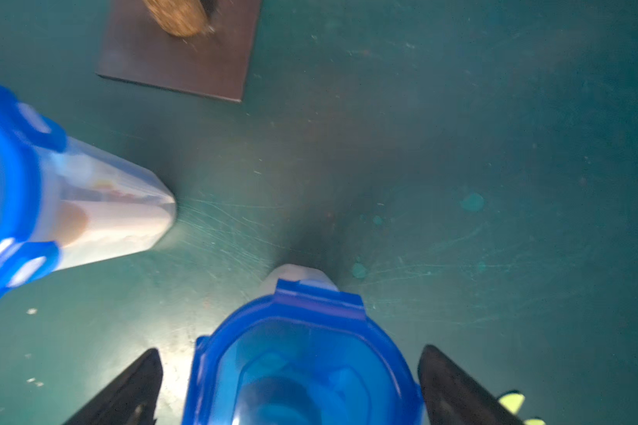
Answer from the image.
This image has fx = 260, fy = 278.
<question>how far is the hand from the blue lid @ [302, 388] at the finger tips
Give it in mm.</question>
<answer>9</answer>
